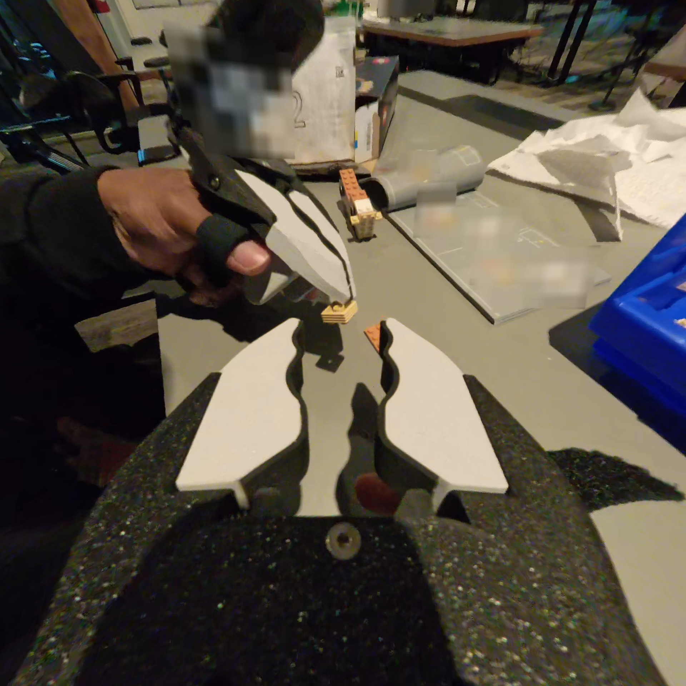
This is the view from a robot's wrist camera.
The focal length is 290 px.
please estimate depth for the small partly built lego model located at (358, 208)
11 in

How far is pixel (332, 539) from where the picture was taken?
2 in

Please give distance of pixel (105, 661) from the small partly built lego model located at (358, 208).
12 in

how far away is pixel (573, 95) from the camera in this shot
129 in

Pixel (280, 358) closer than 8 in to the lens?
Yes

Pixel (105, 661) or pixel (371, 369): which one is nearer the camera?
Pixel (105, 661)

